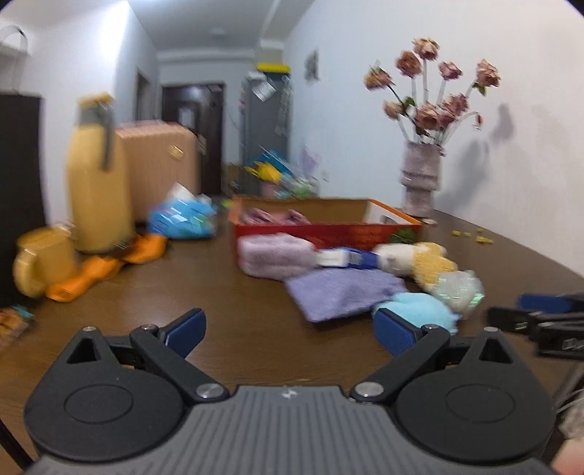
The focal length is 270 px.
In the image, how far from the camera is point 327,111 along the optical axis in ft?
6.479

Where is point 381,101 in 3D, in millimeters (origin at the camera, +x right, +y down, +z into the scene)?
(489, -769, 1279)

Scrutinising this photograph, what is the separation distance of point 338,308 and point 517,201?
74.2 centimetres

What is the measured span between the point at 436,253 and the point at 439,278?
8.4 cm

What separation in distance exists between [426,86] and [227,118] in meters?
4.188

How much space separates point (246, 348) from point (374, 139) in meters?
1.444

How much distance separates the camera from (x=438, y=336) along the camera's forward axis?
0.281 feet

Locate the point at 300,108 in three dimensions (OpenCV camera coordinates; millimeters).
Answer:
(96, -1419, 2617)

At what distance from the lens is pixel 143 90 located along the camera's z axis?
313.2 centimetres

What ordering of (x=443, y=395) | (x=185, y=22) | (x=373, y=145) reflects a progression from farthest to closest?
(x=185, y=22)
(x=373, y=145)
(x=443, y=395)

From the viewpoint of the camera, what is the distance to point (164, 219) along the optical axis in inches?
20.00

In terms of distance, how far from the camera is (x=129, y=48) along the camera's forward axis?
214.9 cm

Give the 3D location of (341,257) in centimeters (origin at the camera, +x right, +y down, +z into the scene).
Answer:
(6.6, 1.8, 35.7)

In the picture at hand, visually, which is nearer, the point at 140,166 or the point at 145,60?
the point at 140,166

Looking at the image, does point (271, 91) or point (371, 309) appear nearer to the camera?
point (371, 309)

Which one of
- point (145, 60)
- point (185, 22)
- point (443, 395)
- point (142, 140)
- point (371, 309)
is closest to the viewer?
point (443, 395)

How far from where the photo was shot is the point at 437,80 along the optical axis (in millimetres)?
851

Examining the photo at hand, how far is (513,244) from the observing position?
1.928 ft

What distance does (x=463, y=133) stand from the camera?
79.3 cm

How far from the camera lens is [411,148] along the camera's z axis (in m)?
0.764

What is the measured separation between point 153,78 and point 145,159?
169.97 inches

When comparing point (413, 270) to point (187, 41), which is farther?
point (187, 41)

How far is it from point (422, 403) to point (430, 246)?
1.249 ft
